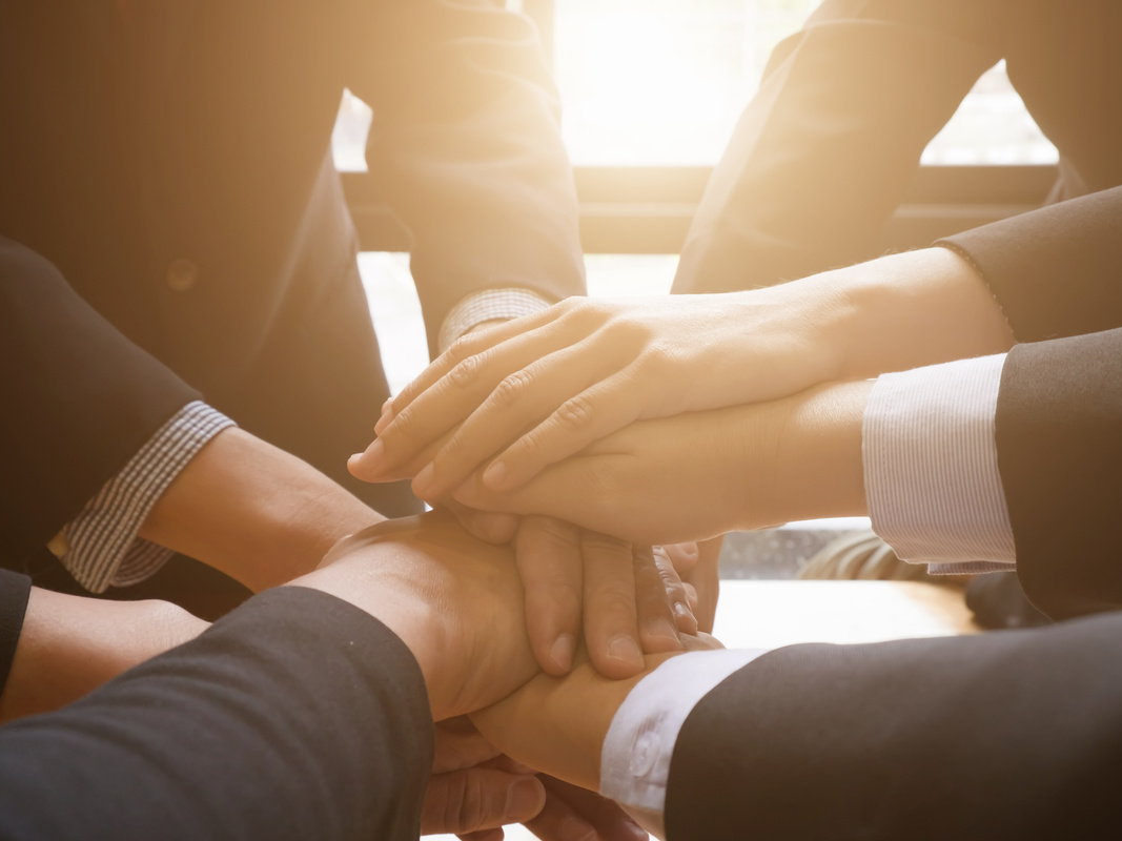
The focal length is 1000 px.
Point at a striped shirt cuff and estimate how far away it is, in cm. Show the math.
Position in the image: (938, 467)
Edges: (925, 368), (952, 573)
Apparent size = √((952 - 925)² + (573 - 368)²) = 207 px
True size ≈ 7.5 cm
Depth = focal length × true size / apparent size = 1000 × 7.5 / 207 = 36.2 cm
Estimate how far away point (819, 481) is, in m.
0.39
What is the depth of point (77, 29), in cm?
50.2
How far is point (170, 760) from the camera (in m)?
0.24
